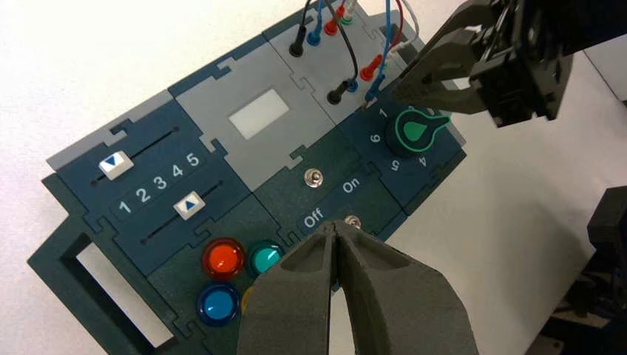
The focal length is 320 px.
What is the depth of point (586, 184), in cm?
50.1
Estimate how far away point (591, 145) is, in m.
0.522
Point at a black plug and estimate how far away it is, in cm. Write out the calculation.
Pixel: (296, 46)
Opposite edges: (295, 56), (299, 27)
Span in the image = √((299 − 295)² + (56 − 27)²) = 29 px
True span ≈ 2.6 cm
Distance from the camera = focal length × true span / span in the image = 320 × 2.6 / 29 = 28.7 cm
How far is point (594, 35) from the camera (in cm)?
17.7
